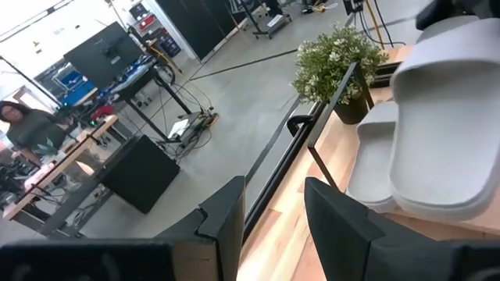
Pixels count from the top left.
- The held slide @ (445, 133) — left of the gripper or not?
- Nope.
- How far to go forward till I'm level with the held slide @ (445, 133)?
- About 136 millimetres along the axis.
